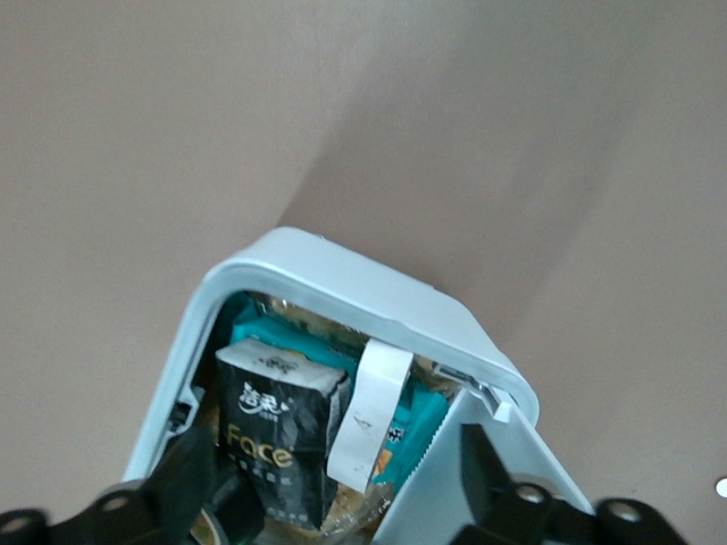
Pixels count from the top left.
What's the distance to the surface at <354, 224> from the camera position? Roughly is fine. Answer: It's about 28 cm away.
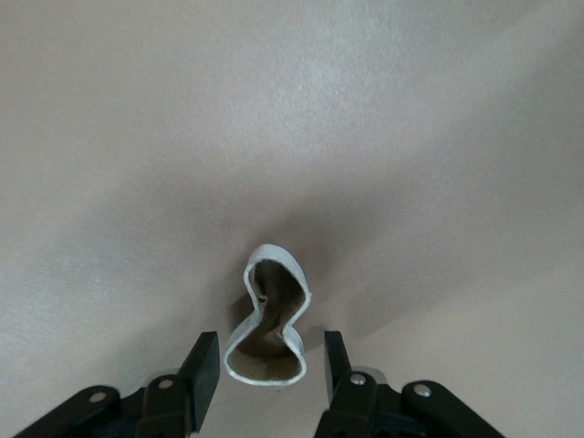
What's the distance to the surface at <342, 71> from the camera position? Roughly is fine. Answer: It's about 15 cm away.
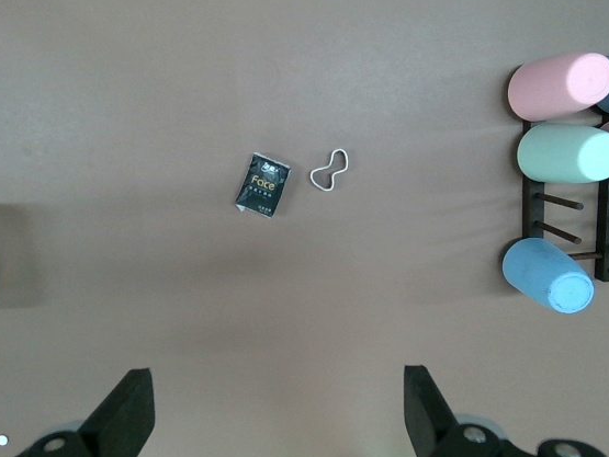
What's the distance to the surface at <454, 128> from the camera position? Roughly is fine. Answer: It's about 58 cm away.
